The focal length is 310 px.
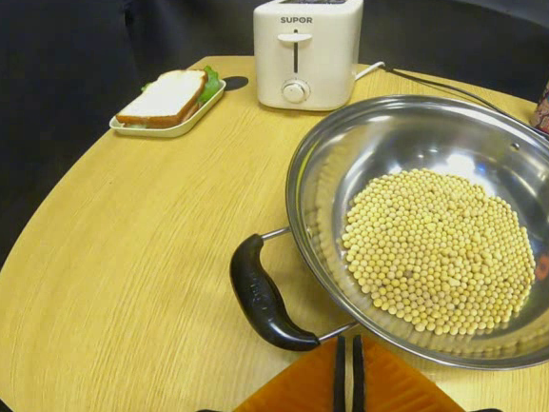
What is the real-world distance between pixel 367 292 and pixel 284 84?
26.5cm

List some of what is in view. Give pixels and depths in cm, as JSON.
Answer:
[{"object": "counter", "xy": [130, 284], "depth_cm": 21.8}]

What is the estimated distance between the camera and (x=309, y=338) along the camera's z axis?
0.131 meters

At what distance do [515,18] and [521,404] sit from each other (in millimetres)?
715

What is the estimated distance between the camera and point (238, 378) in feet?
0.542

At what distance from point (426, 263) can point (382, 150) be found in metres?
0.118

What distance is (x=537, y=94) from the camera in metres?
0.459

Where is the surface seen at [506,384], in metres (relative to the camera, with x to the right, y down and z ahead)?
(0.145, 0.142, 0.126)

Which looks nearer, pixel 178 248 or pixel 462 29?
pixel 178 248

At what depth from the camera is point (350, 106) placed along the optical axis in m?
0.233

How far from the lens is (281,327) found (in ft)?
0.431

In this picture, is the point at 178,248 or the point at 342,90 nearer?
the point at 178,248

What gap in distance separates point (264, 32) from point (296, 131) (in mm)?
135

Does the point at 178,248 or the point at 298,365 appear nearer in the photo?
the point at 298,365

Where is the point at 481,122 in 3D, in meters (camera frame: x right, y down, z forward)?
(0.186, -0.093, 0.224)

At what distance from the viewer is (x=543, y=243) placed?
0.586 feet

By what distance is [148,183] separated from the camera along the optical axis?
29.4 centimetres

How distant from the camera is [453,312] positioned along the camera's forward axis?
16.7 centimetres
